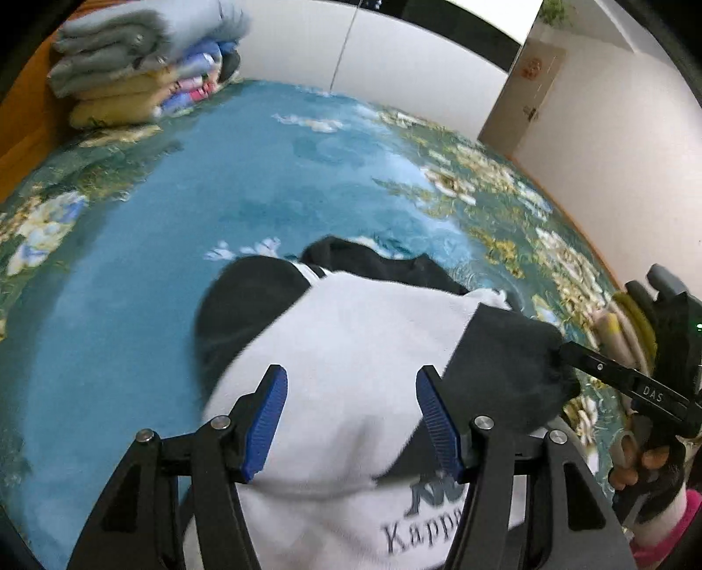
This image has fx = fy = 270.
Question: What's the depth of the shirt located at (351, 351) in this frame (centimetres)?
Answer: 17.9 cm

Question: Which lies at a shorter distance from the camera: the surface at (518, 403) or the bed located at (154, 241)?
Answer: The surface at (518, 403)

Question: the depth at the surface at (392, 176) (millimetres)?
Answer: 501 mm

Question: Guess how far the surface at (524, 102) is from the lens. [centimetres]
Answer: 187.8 cm

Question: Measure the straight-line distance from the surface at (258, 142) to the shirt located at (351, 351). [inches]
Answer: 19.9 in

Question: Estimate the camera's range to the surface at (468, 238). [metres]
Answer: 0.427 m

